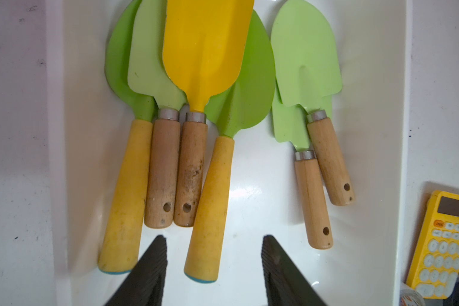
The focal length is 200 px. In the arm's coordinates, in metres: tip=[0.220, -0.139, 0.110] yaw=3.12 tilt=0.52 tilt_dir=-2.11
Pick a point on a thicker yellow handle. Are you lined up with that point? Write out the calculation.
Thicker yellow handle: pixel (205, 246)
Where the gripper would land: (190, 201)
Offset right in the image ≈ 0.008 m
Offset up in the image ≈ -0.026 m
Image right, in the arm's axes = (cos(yaw), sin(yaw)) = (cos(3.12), sin(3.12)) = (-1.000, 0.022)
Image up, in the arm's axes = (-sin(yaw), cos(yaw)) = (-0.022, -1.000)
Move = offset right × image right + offset up × image up = 0.008 × (-1.000, 0.022) + (-0.026) × (-0.022, -1.000) = (-0.007, 0.026) m
Target = tip + move = (0.220, -0.139) + (-0.007, 0.026) = (0.213, -0.113) m
Length of the move = √((-0.007)² + 0.026²) = 0.027 m
Lined up (within 0.02 m)? 0.027 ≥ 0.02, so no
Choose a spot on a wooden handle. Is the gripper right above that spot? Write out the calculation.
Wooden handle: pixel (309, 180)
Where the gripper would land: (190, 201)
Offset right in the image ≈ 0.117 m
Offset up in the image ≈ 0.007 m
Image right, in the arm's axes = (cos(yaw), sin(yaw)) = (cos(3.12), sin(3.12)) = (-1.000, 0.022)
Image up, in the arm's axes = (-sin(yaw), cos(yaw)) = (-0.022, -1.000)
Move = offset right × image right + offset up × image up = 0.117 × (-1.000, 0.022) + 0.007 × (-0.022, -1.000) = (-0.117, -0.004) m
Target = tip + move = (0.220, -0.139) + (-0.117, -0.004) = (0.103, -0.143) m
Length of the move = √((-0.117)² + (-0.004)²) = 0.117 m
Lined up (within 0.02 m)? 0.117 ≥ 0.02, so no
